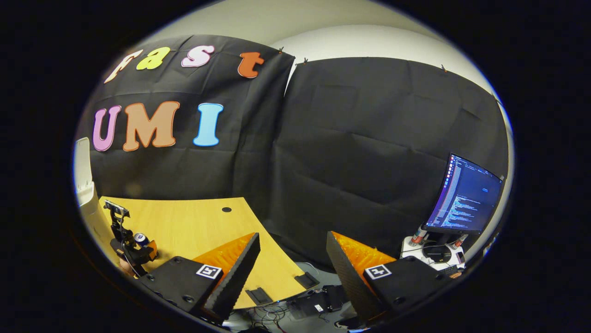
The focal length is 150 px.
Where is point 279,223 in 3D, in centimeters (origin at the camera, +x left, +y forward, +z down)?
(11.4, 137.8, 45.3)

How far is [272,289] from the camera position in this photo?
0.348 meters

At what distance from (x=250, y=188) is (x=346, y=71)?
126.6 centimetres

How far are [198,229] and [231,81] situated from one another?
1.038 m

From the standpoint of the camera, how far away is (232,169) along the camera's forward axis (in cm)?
106.6

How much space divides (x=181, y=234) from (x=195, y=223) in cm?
12.1

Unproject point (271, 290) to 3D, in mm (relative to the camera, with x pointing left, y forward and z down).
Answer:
(60, 344, 383)

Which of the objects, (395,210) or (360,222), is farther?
(360,222)

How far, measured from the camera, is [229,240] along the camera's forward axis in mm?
574

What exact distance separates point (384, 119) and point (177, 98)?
116.6cm

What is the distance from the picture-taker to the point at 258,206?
4.609ft

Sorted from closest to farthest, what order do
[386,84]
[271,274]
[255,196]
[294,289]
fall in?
[294,289] → [271,274] → [386,84] → [255,196]

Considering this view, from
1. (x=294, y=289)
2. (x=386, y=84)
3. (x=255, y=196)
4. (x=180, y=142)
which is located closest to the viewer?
(x=294, y=289)

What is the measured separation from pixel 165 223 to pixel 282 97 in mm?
1321

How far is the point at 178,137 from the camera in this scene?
0.693 metres

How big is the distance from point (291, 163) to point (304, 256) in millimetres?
924

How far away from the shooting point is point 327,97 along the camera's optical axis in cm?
84.3

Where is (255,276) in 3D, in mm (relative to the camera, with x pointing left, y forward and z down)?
(119, 394, 359)

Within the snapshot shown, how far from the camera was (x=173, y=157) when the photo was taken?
0.710 meters

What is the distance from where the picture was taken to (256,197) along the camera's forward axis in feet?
4.403

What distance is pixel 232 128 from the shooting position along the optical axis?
3.094 ft

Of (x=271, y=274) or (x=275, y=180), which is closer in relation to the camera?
(x=271, y=274)

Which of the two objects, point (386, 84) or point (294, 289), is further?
point (386, 84)
